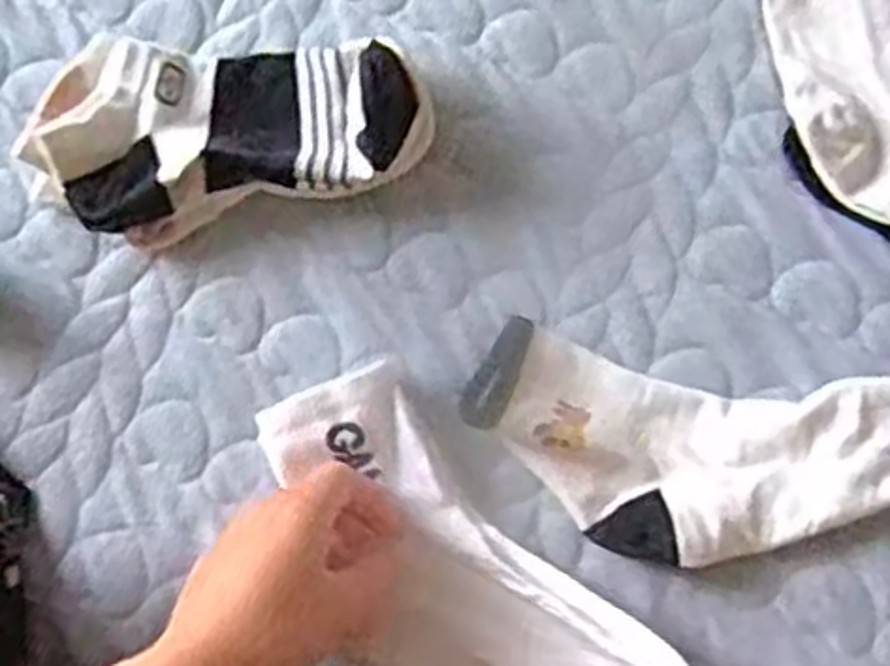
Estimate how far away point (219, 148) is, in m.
0.55
